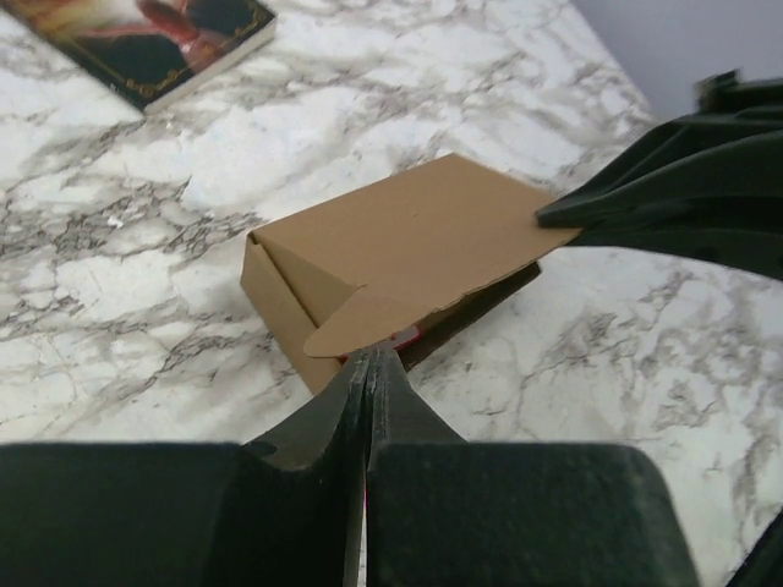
A card covers exactly one half of the image, left or right. Which half must it be if the book is showing?
right
Where should a highlight box go to cover the book, right or left?
left
